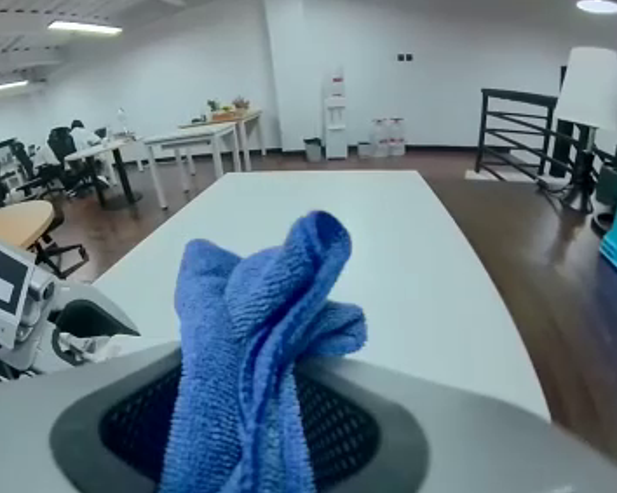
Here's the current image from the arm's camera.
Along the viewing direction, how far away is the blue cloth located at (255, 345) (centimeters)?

9 centimetres

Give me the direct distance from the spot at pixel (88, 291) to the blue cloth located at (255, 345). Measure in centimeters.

25 centimetres

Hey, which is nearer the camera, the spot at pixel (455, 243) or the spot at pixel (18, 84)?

The spot at pixel (455, 243)

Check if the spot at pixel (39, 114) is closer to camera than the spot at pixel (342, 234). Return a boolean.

False

